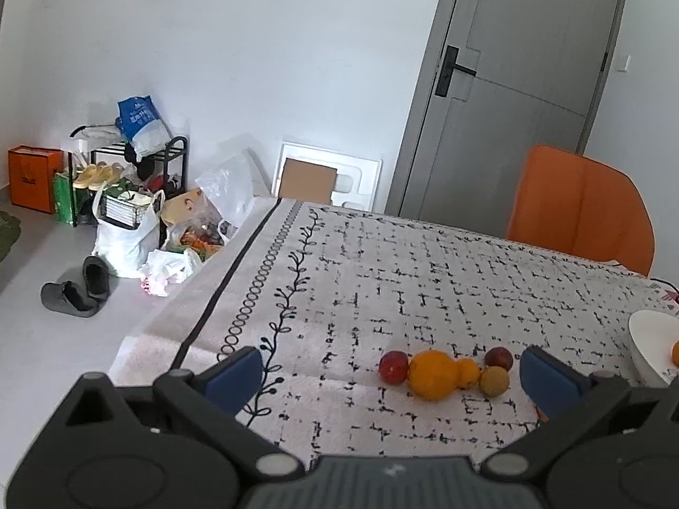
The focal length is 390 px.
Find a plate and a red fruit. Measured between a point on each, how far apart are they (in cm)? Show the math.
Plate: at (654, 331), depth ≈ 42.1 cm
Red fruit: at (395, 362), depth ≈ 28.8 cm
Gap in the image plane ≈ 33.7 cm
Depth gap = 42.1 - 28.8 = 13.3 cm
Distance = √(gap in the image plane² + depth gap²) = √(33.7² + 13.3²) = 36.2 cm
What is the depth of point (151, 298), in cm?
135.1
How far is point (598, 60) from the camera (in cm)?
158.2
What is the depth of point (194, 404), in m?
0.074
